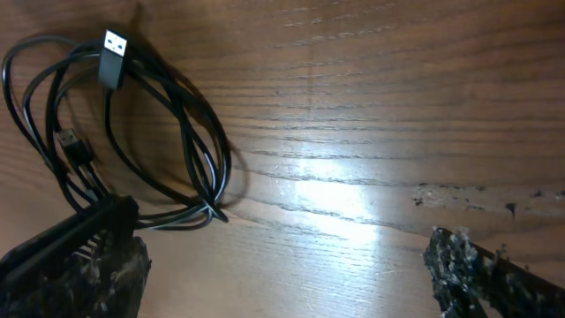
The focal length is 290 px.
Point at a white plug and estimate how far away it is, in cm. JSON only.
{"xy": [115, 42], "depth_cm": 17.9}
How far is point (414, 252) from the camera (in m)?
0.186
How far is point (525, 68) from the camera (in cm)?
12.5
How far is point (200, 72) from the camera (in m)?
0.183
